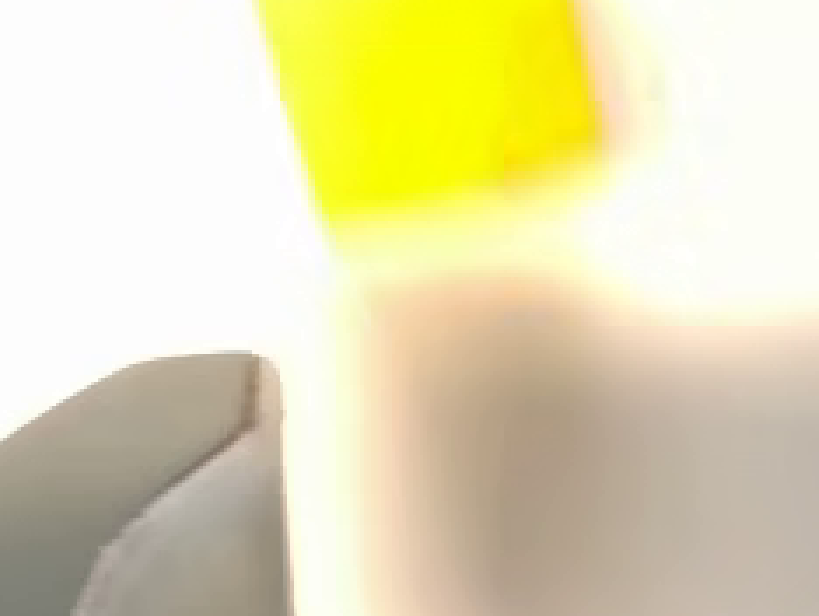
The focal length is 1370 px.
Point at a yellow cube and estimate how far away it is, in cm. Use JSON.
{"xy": [428, 47], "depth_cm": 21.3}
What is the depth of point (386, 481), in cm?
24.3
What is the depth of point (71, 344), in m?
0.241
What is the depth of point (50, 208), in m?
0.231
